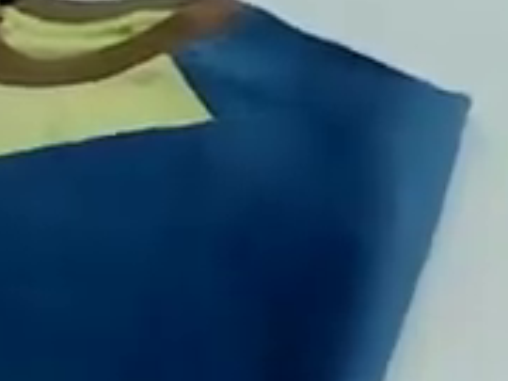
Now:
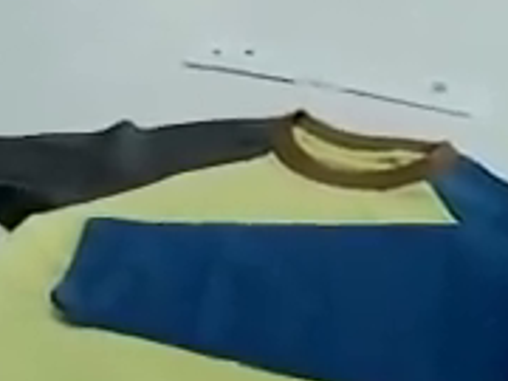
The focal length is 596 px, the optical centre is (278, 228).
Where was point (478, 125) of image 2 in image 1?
out of view
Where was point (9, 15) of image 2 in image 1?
out of view
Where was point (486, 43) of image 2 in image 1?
out of view
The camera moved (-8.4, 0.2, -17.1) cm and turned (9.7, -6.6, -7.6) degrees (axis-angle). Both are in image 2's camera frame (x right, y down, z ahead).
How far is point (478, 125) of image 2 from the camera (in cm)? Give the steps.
Same point in image 1: out of view, so can't triangulate
Depth ≈ 46.0 cm
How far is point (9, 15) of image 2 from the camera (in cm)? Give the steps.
Same point in image 1: out of view, so can't triangulate
Depth ≈ 81.7 cm
